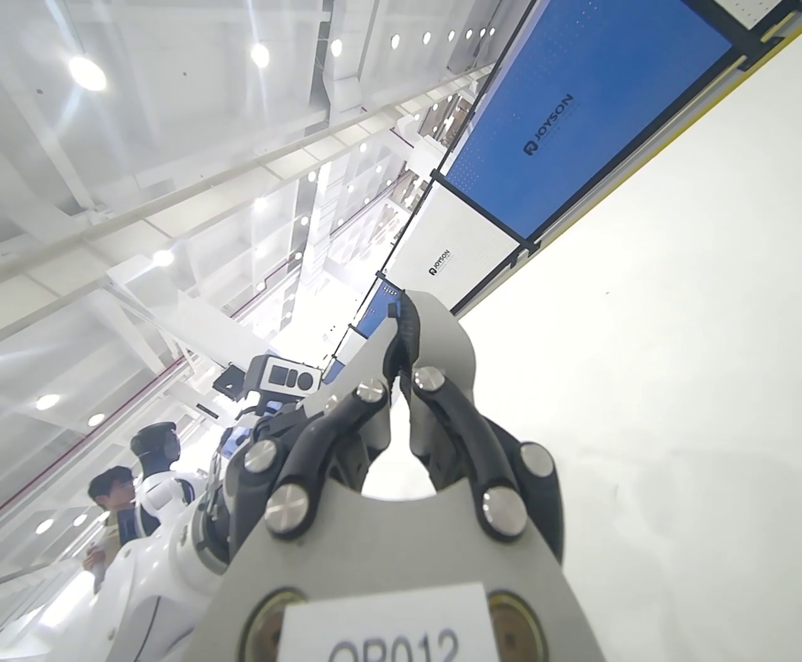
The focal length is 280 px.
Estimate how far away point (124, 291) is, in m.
2.95
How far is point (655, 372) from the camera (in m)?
0.18
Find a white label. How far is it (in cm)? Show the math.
Pixel: (443, 624)
Edge pixels: (283, 622), (490, 622)
Apparent size = 490 − 283 = 207 px
True size ≈ 3.4 cm
Distance from the camera = focal length × true size / apparent size = 280 × 3.4 / 207 = 4.6 cm
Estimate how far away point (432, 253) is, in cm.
239.4
